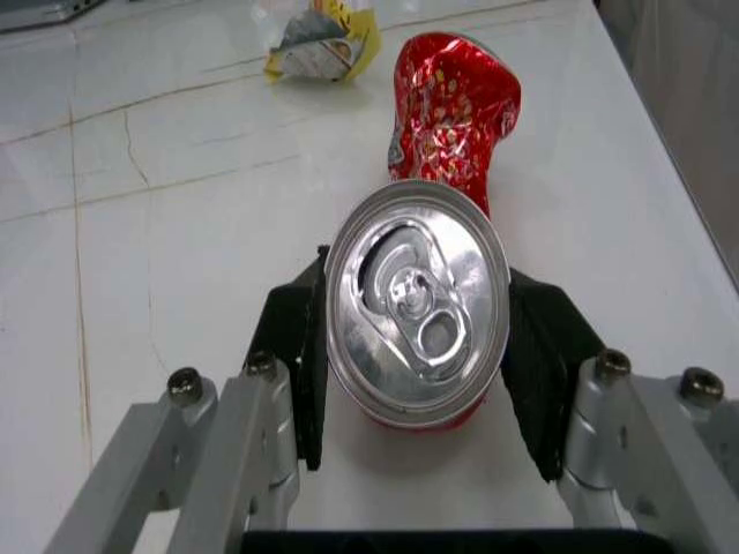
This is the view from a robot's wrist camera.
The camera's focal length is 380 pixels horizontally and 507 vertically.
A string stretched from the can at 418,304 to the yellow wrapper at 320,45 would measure nineteen centimetres.
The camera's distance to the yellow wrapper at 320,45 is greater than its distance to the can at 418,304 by thirteen centimetres.
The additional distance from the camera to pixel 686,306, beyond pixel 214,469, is six centimetres.
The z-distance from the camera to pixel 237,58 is thirty-four centimetres.
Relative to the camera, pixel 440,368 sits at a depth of eleven centimetres.
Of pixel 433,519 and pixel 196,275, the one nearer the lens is pixel 433,519.
